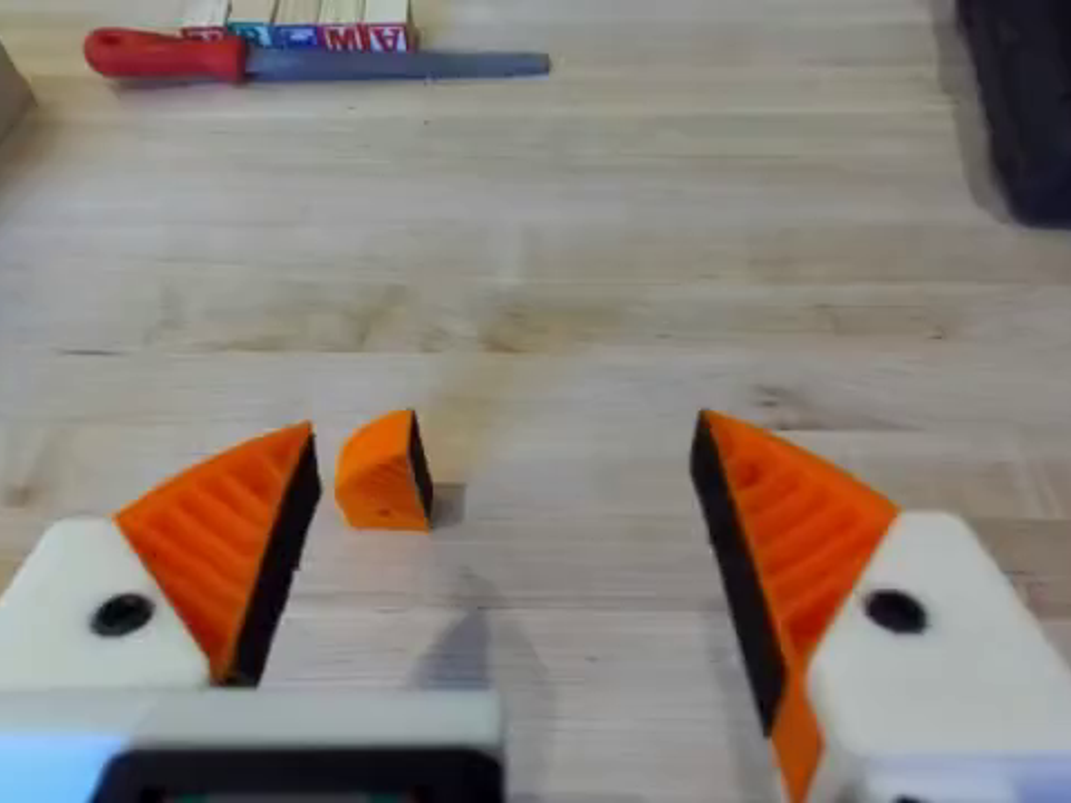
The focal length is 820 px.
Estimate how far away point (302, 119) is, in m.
0.536
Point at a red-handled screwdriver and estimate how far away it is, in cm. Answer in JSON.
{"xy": [128, 54], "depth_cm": 53.8}
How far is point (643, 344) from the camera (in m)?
0.439
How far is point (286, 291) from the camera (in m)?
0.465
